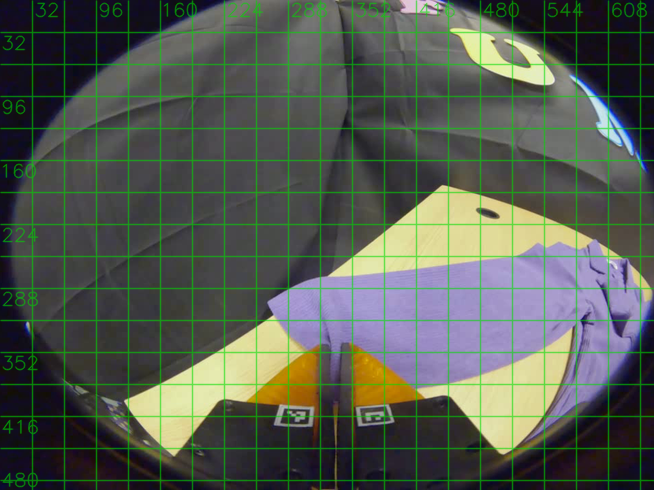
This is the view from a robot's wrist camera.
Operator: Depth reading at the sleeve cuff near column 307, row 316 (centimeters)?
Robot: 17.4 cm
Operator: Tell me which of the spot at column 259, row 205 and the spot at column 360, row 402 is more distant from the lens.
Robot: the spot at column 259, row 205
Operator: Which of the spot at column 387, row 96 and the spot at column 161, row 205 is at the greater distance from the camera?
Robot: the spot at column 387, row 96
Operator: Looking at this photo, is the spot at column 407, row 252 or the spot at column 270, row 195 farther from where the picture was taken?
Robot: the spot at column 270, row 195
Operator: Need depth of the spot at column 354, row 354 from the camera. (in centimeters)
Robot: 11.2 cm
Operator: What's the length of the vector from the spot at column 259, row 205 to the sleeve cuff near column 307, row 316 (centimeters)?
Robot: 53.2 cm
